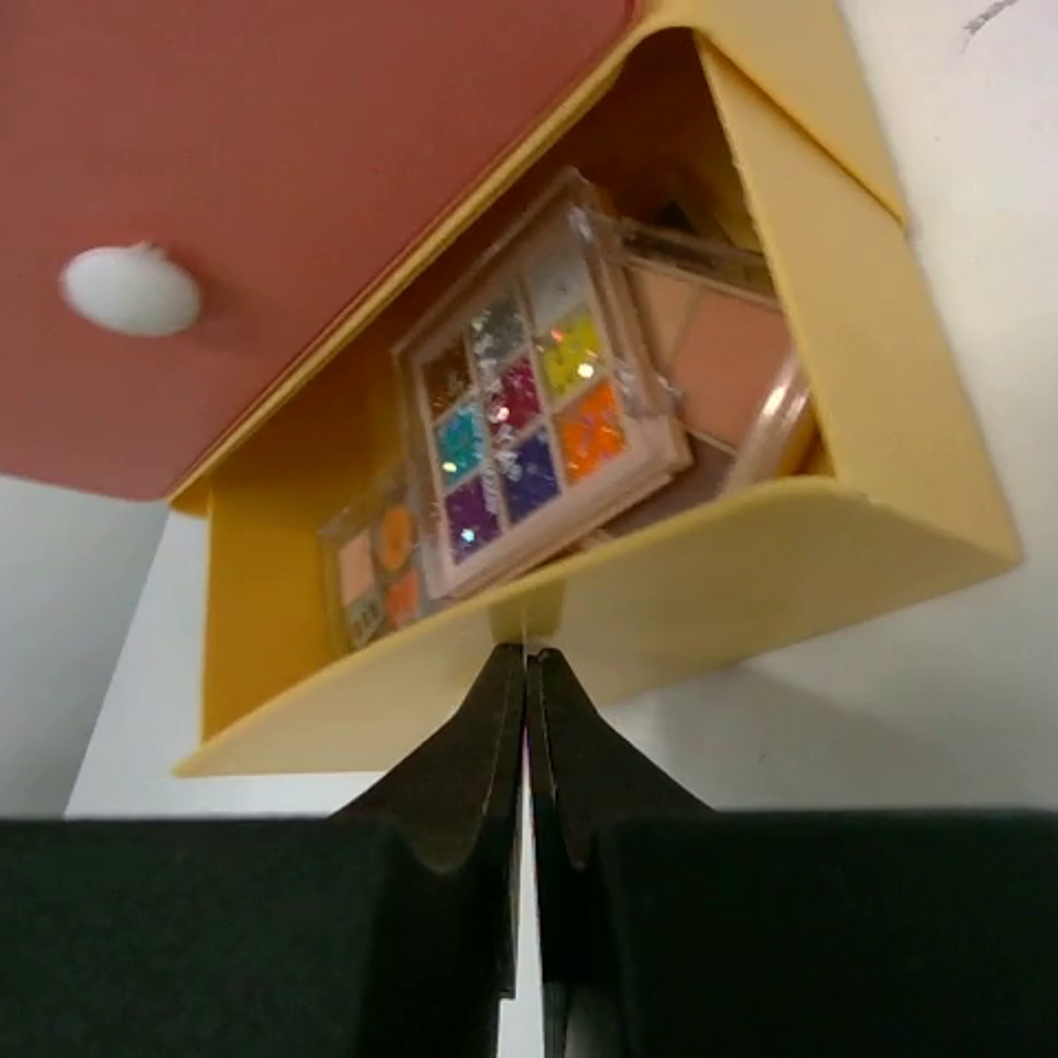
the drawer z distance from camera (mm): 108
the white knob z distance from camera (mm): 158
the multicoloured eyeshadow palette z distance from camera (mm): 184
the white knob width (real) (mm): 26
